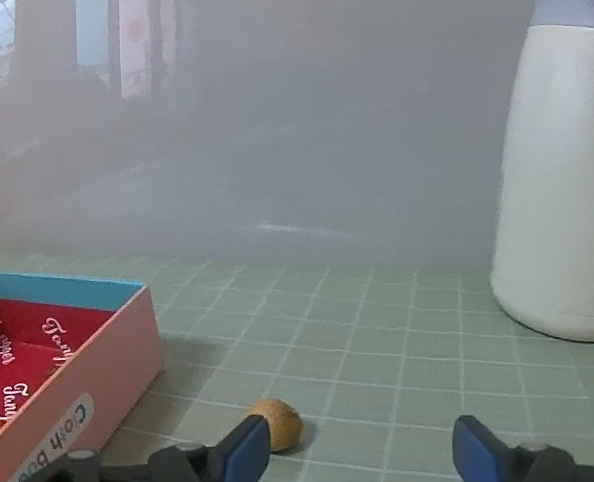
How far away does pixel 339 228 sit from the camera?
0.475 metres

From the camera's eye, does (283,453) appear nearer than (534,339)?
Yes

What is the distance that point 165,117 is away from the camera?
0.496 meters

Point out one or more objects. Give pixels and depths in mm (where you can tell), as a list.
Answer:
- small tan fruit (280, 422)
- white thermos jug (582, 176): 271 mm
- red-lined cardboard box (109, 361): 246 mm

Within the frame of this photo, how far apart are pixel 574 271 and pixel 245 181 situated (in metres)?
0.317

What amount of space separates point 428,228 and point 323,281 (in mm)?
113

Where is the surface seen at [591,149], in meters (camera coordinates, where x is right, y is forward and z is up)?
(0.177, 0.264, 0.062)

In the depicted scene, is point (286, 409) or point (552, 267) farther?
point (552, 267)

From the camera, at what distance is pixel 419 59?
0.405 m

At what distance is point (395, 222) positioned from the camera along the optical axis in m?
0.457

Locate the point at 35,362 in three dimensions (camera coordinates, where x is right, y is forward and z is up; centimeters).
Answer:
(-19.1, 31.5, -7.9)

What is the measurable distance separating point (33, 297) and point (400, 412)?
0.866 feet

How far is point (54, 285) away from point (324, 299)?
0.207m

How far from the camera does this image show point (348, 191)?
46.2 centimetres

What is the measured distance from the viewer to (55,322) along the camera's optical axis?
12.70 inches

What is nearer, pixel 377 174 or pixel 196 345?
pixel 196 345

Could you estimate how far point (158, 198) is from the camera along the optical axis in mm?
528

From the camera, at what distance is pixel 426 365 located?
295 mm
